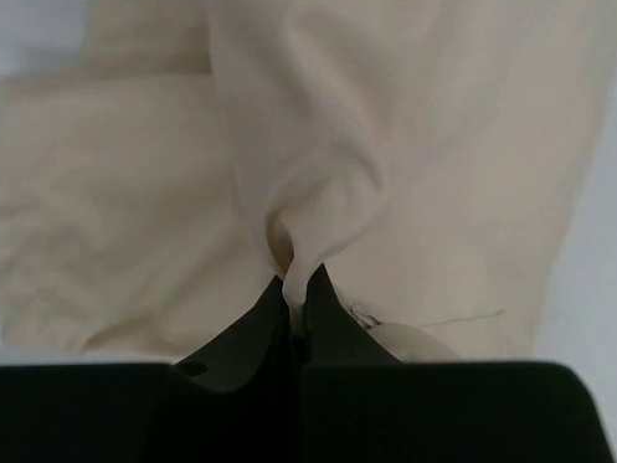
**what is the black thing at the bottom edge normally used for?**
gripping and holding things

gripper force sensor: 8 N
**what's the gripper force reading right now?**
8 N

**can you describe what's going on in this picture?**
a dark gripper at the bottom of the view is pinching a fold of cream or beige cloth. the rest of the fabric is spread out over a pale surface, and a thin dark thread or line shows near the gripper on the right. the whole shot is a bit dim and blurry.

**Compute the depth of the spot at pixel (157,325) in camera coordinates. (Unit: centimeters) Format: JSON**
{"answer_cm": 32.6}

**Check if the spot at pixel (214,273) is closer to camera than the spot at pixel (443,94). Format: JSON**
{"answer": false}

